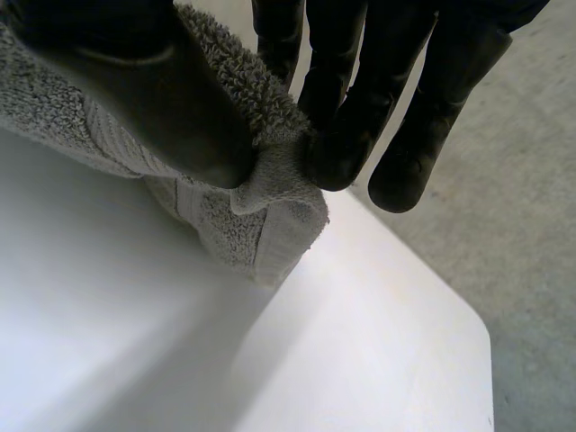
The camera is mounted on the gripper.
[request] So how far away from us is the surface at <413, 306> in this picture?
[reply] The depth is 20.9 in.
[request] So how far away from us is the surface at <564, 255> in this picture?
[reply] The depth is 22.0 in.
[request] So how far away from us is the surface at <124, 312> in this picture?
[reply] The depth is 10.7 in.
[request] So how far away from us is the surface at <290, 286> in this picture?
[reply] The depth is 15.6 in.
